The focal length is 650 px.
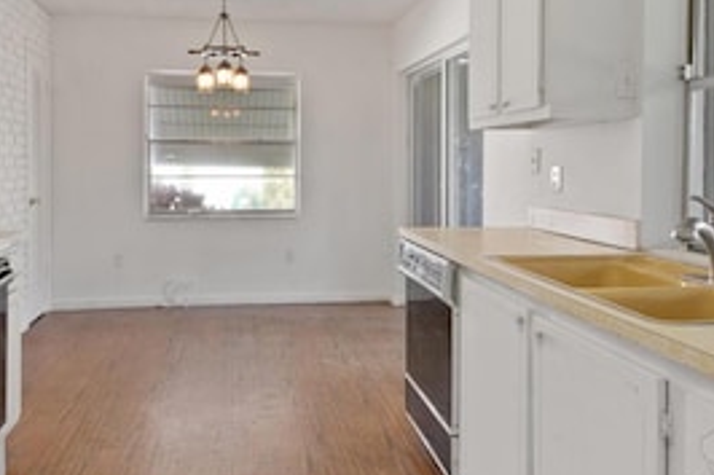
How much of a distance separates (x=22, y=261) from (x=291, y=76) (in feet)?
8.60

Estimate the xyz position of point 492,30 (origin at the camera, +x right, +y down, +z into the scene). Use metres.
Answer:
(0.58, -0.92, 2.87)

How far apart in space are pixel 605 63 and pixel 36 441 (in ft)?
9.31

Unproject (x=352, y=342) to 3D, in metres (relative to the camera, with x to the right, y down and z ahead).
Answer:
(-0.06, 0.70, 4.62)

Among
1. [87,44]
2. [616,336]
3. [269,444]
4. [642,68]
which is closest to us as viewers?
[616,336]

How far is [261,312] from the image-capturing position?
543cm

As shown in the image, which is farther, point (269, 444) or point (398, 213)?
point (398, 213)

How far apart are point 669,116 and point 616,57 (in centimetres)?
28

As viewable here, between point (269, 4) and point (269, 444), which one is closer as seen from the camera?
point (269, 444)

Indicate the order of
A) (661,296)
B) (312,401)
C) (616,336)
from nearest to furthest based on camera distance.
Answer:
(616,336), (661,296), (312,401)

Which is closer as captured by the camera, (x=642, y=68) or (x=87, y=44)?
(x=642, y=68)

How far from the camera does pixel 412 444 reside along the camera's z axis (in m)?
3.02

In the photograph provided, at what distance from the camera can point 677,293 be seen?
73.6 inches

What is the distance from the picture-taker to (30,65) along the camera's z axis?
4568 mm

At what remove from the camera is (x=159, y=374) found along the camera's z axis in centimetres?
384

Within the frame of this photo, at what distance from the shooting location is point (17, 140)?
434 cm

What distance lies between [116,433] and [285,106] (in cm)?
333

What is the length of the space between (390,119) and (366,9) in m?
1.04

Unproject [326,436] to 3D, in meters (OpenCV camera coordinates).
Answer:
(-0.16, 0.88, 3.05)

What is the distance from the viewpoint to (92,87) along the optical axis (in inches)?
205

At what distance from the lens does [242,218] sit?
5.64 metres

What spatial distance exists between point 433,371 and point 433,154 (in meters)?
2.89

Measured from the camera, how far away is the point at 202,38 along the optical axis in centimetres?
534
